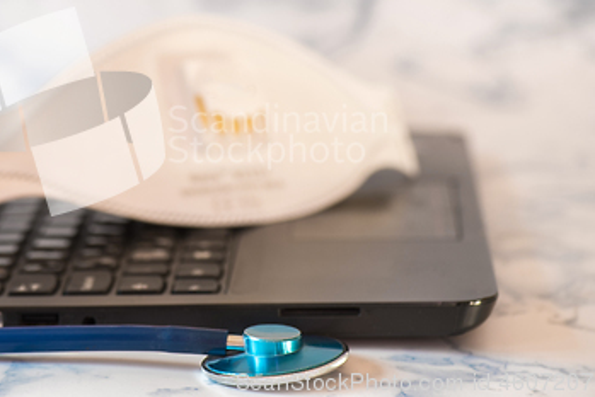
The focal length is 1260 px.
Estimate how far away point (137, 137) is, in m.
0.46
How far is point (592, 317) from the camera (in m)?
0.43
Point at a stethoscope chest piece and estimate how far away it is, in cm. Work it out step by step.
Pixel: (277, 356)
Opposite edges: (202, 367), (348, 350)
Size in pixels = √((348 - 202)² + (367 - 350)²) = 147 px
True size ≈ 4.5 cm
Distance = focal length · true size / size in pixels = 1260 · 4.5 / 147 = 38.6 cm
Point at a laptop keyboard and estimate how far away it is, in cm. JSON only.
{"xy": [75, 258], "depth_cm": 44.9}
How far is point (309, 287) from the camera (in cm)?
41.7
